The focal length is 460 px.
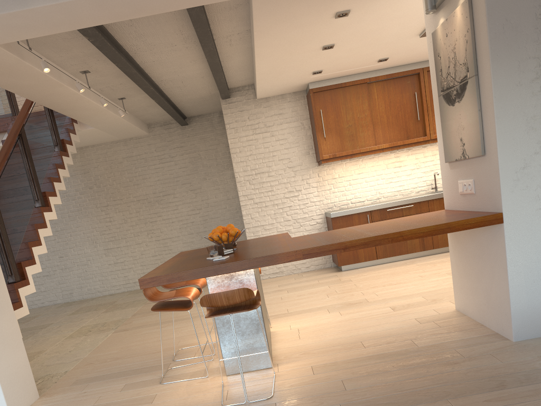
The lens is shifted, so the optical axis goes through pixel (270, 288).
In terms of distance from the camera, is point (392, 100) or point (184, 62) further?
point (392, 100)

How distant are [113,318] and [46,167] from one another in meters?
2.23

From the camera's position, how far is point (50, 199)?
19.0ft

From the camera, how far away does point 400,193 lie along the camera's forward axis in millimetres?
7448

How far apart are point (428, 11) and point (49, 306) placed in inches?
326

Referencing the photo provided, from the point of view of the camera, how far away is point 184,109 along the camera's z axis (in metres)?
7.95

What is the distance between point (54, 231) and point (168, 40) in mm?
5493

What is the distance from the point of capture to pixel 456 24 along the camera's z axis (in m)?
3.20

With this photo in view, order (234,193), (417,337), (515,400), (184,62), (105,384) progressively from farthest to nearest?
(234,193) > (184,62) > (105,384) > (417,337) > (515,400)

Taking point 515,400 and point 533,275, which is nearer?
point 515,400

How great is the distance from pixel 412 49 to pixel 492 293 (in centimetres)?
400

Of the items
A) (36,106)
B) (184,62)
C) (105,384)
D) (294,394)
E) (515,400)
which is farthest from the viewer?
(36,106)

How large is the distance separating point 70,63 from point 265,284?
389cm

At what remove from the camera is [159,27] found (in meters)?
4.36

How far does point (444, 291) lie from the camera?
4903mm

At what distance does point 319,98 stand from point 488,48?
4.11 m

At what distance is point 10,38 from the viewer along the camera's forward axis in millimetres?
3332

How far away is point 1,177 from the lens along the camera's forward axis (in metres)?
4.87

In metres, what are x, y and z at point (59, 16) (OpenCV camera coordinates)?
(-1.43, -1.86, 3.14)

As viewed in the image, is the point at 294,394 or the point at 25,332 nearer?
the point at 294,394

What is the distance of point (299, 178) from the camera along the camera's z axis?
7378mm

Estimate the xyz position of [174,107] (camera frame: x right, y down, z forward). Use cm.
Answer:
(-157, -298, 754)

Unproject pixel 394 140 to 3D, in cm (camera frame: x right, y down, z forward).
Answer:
(186, -223, 692)
